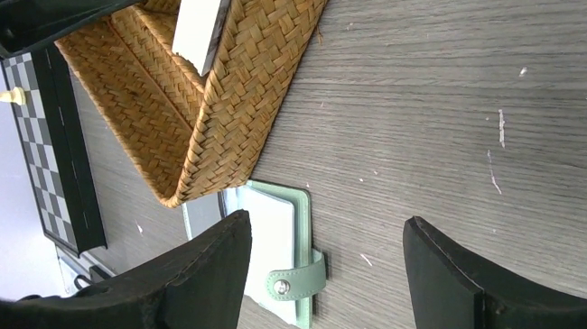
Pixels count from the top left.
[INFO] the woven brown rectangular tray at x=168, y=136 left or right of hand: Left
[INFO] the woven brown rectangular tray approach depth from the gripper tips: 140 millimetres
